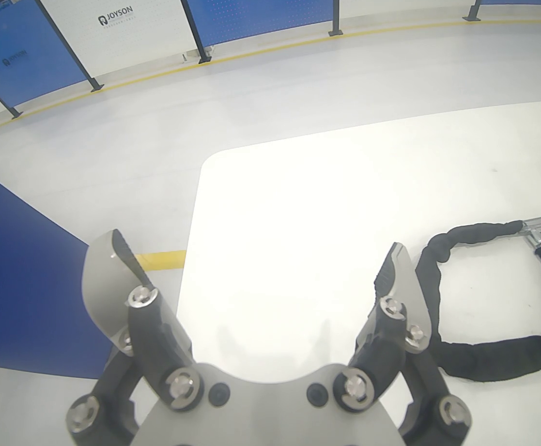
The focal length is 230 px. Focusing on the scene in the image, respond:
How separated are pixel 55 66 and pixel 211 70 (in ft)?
6.611

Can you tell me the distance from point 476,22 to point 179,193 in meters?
3.568

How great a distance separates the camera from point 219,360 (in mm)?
276

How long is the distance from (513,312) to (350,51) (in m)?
2.773

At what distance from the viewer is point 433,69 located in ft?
6.120

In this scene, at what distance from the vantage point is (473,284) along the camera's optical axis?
0.272 m

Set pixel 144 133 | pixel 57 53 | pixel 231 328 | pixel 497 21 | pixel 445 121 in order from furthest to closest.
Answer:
pixel 57 53 > pixel 497 21 > pixel 144 133 > pixel 445 121 > pixel 231 328

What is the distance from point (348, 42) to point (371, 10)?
508 mm

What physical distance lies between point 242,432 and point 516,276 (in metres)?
0.383

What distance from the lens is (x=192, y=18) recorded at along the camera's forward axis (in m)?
2.469

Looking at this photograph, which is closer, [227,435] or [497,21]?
[227,435]

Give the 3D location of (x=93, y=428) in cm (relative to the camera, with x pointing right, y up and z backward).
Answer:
(-4.8, -5.6, -5.5)

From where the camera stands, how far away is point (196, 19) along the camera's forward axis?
2483 millimetres

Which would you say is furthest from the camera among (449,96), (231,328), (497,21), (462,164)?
(497,21)

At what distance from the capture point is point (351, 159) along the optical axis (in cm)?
44.4

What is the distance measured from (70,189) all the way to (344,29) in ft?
10.503

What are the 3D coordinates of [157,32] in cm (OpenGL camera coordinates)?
(-126.0, 212.1, -255.5)

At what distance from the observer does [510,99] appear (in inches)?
59.54

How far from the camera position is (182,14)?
95.86 inches

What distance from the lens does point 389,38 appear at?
2333 millimetres

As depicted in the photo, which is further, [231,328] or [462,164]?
[462,164]

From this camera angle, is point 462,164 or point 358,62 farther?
point 358,62

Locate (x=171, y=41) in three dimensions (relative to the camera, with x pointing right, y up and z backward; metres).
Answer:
(-1.135, 2.076, -2.648)
